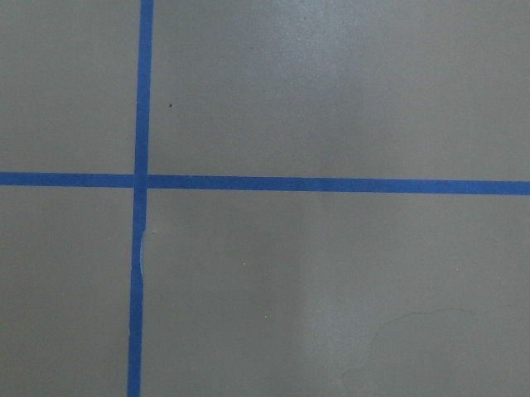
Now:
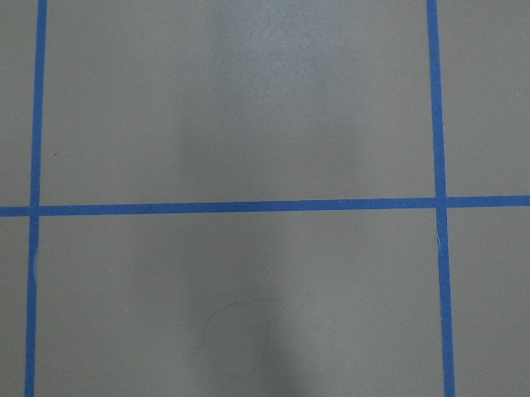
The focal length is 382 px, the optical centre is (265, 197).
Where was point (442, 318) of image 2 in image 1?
out of view
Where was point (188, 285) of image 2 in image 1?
[349, 287]
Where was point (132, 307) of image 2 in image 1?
[272, 313]
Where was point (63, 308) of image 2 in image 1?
[179, 312]
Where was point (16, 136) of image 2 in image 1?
[116, 79]
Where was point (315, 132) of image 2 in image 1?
[527, 89]
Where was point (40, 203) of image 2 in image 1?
[149, 172]
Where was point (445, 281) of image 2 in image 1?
out of view
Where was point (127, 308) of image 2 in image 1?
[267, 315]
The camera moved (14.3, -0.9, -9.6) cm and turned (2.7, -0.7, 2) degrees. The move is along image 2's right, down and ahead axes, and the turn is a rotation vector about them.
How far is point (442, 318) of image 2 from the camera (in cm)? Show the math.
Match in image 1: out of view, so can't triangulate
Depth by eye ≈ 35.8 cm
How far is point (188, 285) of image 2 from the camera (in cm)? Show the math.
Match in image 1: (349, 287)
Lens distortion: small
With the camera's turn undone = (349, 287) rotated by (-2.7, 0.7, -2) degrees = (358, 303)
Shift in x = 358 - 188 = 170 px
Pixels from centre = 358 - 265 = 93 px
Depth = (focal length · move right - pixels from centre · move ahead) / shift = (382 · 14.3 - 93 · (-9.6)) / 170 = (5462.6 - (-892.8)) / 170 = 6355.4 / 170 = 37.4 cm
